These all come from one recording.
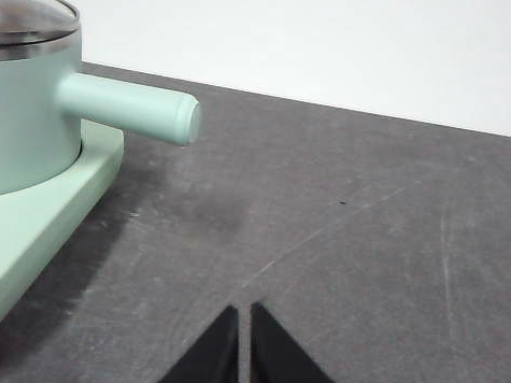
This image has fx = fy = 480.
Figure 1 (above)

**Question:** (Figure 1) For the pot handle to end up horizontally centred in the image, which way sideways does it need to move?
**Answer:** right

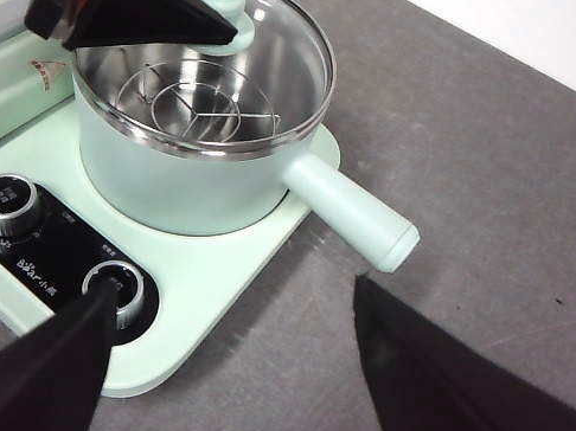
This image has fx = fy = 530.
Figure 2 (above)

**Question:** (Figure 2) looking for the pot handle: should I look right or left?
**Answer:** right

